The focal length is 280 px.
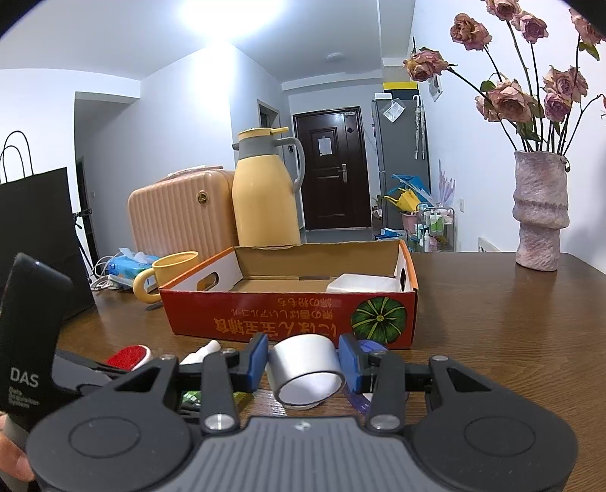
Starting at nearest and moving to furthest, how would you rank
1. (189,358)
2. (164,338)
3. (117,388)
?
(117,388) → (189,358) → (164,338)

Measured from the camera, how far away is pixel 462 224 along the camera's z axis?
1668 mm

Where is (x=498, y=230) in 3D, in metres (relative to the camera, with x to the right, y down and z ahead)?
(0.917, -0.205, 1.089)

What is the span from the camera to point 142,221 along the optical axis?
639 mm

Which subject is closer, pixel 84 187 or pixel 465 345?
pixel 465 345

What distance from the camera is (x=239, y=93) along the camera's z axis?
2738mm

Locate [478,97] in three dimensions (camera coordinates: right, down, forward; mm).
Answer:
(386, -390, 443)

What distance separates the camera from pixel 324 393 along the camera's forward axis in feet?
0.477

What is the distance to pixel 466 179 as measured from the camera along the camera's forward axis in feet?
4.926

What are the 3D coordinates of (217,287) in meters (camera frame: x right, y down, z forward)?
(-0.154, 0.024, 0.488)

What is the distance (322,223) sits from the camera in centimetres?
494.0

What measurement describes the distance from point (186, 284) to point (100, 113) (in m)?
4.546

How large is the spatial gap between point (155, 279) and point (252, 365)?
0.466m

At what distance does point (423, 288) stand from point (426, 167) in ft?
9.072

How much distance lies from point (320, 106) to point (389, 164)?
91.45 inches

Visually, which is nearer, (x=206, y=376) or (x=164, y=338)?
(x=206, y=376)

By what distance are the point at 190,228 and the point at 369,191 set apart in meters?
4.335

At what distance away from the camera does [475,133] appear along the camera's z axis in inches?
47.06

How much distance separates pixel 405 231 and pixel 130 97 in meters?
3.760

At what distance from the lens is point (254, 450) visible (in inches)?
1.86

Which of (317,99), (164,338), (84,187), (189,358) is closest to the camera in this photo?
(189,358)

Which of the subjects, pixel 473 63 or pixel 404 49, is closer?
pixel 473 63

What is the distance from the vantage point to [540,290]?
359 mm
